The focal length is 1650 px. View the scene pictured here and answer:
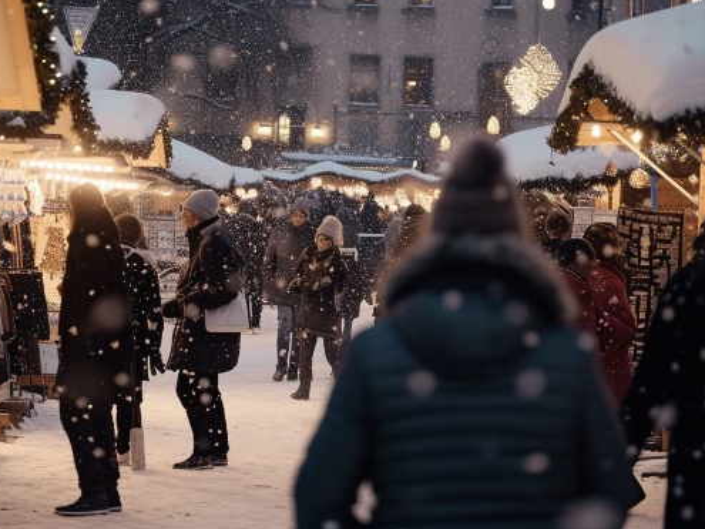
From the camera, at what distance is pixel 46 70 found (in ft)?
33.1

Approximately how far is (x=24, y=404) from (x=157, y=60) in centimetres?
3485

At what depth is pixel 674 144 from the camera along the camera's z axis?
11.4 meters

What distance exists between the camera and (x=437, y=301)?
10.2 ft

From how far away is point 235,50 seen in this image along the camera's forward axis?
48983 millimetres

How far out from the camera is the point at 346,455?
3208 mm

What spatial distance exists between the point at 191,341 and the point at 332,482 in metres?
8.66

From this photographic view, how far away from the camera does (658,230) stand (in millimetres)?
13373

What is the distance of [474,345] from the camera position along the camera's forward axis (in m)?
3.07

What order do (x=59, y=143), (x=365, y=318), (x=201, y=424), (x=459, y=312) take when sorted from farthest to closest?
(x=365, y=318), (x=59, y=143), (x=201, y=424), (x=459, y=312)

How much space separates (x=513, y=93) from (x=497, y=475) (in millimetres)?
29039

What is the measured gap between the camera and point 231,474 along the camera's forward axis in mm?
11607

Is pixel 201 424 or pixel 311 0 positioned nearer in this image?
pixel 201 424

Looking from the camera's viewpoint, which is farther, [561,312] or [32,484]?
[32,484]

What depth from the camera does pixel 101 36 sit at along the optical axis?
47.7m

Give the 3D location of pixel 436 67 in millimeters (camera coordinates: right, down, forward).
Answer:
(2551, -5974, 50322)

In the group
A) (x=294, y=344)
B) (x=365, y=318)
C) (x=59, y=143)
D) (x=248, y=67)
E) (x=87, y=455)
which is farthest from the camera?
(x=248, y=67)

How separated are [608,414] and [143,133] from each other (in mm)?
15370

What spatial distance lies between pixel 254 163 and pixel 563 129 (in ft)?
123

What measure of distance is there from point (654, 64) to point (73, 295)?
385cm

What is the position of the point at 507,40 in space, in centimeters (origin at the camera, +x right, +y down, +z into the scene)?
(466, -672, 4982)

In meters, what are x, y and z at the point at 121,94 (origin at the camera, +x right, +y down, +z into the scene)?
(-2.68, -1.97, 19.08)
